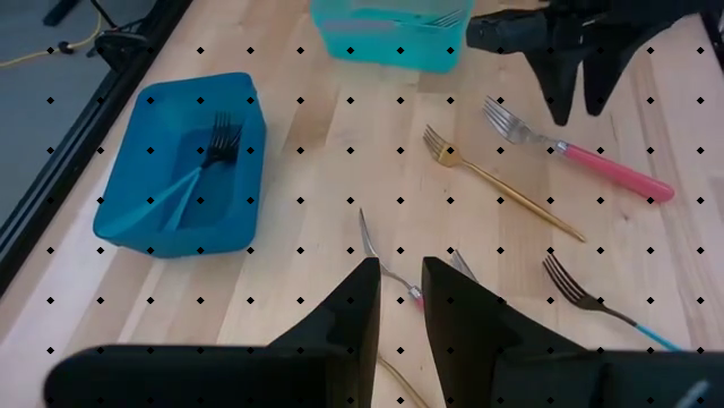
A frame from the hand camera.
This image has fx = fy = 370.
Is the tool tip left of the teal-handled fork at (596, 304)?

Yes.

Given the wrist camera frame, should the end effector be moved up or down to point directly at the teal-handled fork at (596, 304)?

down

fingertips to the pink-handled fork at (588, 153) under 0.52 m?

Yes.

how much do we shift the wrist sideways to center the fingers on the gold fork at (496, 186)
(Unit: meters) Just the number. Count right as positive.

0.12

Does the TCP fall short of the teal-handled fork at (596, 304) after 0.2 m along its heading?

No.

